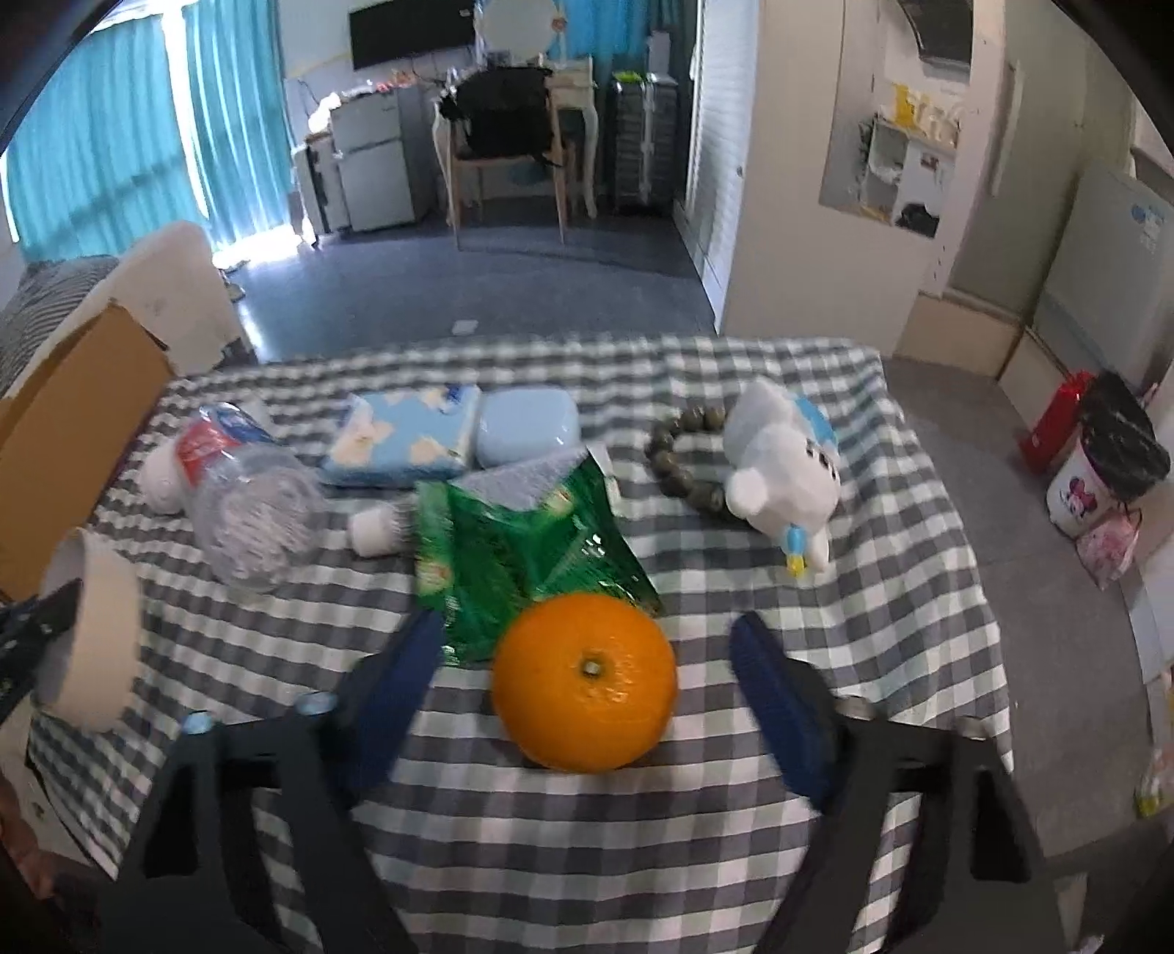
Which side of the orange seen at <584, 683>, right or left in the camera view, faces away from the plush toy? -> Left
Sliding the camera sideways to centre the plush toy, which way should it move, left or right? -> Right
To reach the orange seen at <584, 683> starting at the blue tissue pack, which would be the wrong way to move in the image, left or right? -> Left
If depth is the z coordinate along the optical axis, pointing away from the lens, is the depth of the orange seen at <584, 683> lower than that of the blue tissue pack? -> Yes
If the rule is 'grab the orange seen at <584, 683> unless it is farther from the camera than the blue tissue pack', should the orange seen at <584, 683> be grabbed? -> Yes
